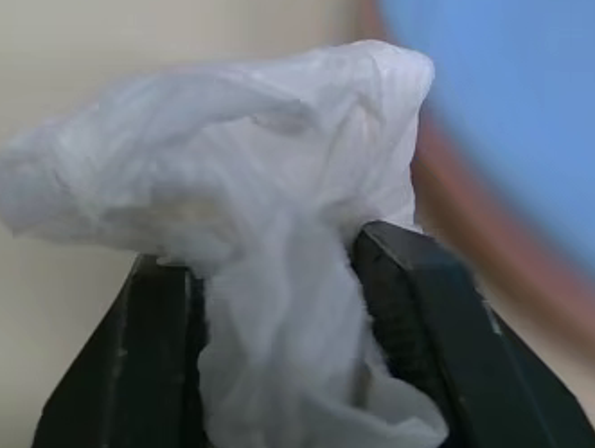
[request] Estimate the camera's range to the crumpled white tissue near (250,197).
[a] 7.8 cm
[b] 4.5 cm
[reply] a
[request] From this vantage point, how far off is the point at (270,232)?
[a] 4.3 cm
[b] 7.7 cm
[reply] b
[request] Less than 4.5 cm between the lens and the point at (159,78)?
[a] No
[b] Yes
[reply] a
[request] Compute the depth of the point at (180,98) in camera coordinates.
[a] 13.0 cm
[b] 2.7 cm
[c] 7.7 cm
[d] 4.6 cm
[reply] c
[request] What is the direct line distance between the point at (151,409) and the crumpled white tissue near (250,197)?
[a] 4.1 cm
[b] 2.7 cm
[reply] b
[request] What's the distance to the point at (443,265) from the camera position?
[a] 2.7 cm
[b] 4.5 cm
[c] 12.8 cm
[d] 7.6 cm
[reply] d
